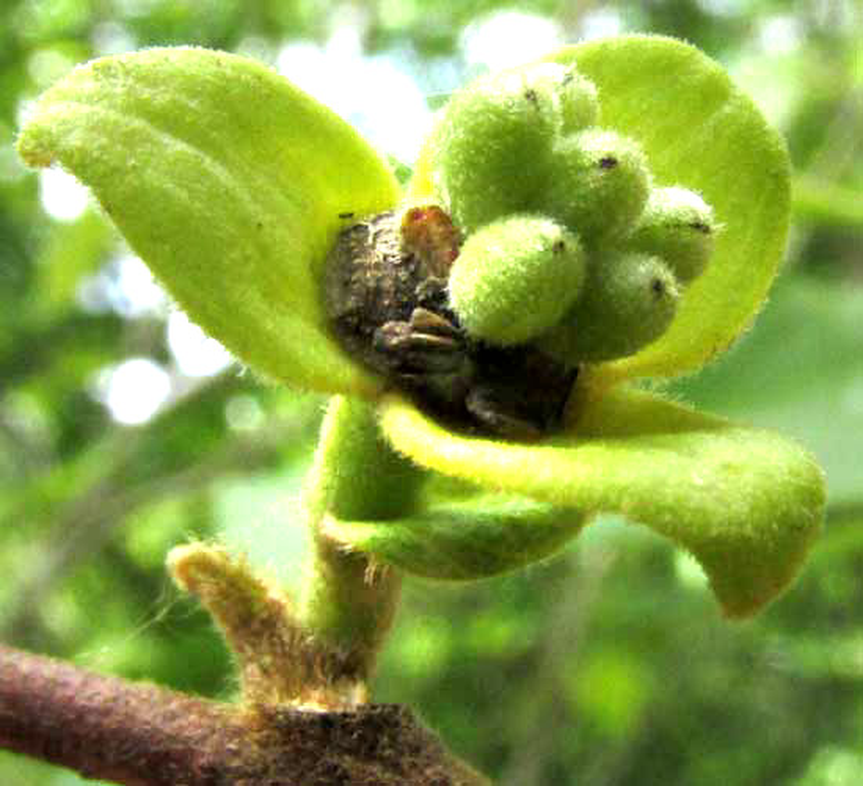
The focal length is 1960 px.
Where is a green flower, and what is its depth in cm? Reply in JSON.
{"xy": [389, 457], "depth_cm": 5.1}
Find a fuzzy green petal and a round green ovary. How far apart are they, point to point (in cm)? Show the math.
Fuzzy green petal: pixel (655, 483), depth ≈ 4.5 cm
Round green ovary: pixel (496, 143), depth ≈ 4.9 cm
Offset across the image ≈ 0.9 cm
Depth offset = 4.9 - 4.5 = 0.4 cm
Straight-line distance = sqrt(offset across the image^2 + depth offset^2) = sqrt(0.9^2 + 0.4^2) = 1.0 cm
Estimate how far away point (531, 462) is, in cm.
4.6
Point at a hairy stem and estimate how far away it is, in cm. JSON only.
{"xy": [335, 570], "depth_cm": 5.2}
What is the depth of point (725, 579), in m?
0.04
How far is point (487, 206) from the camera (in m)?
0.05
